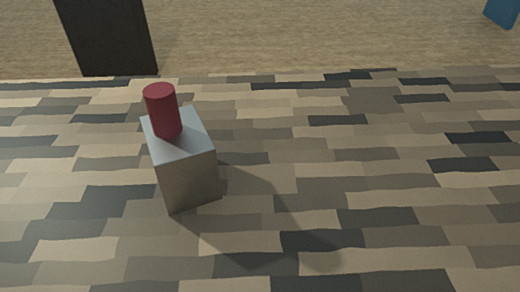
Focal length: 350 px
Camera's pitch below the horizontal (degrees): 41
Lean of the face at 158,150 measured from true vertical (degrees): 90
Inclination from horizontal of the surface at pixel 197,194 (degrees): 90
